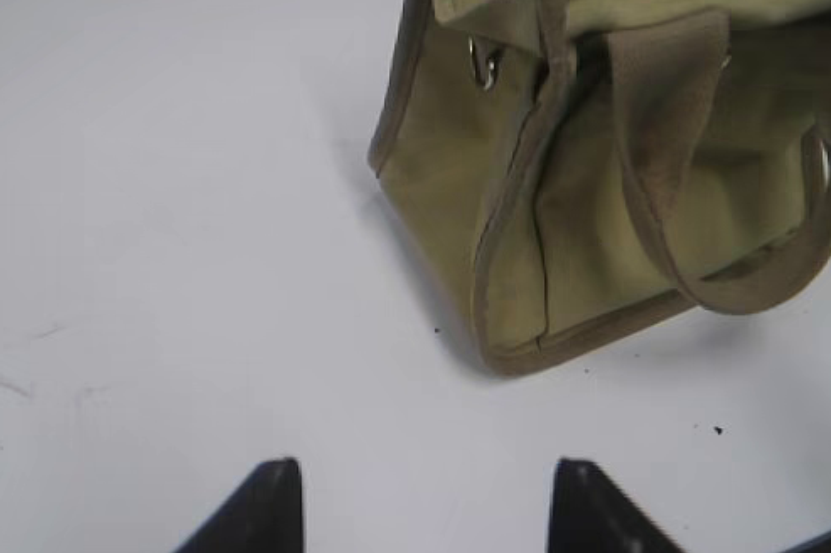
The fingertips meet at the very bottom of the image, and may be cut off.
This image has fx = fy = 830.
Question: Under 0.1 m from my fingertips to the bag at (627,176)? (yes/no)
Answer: No.

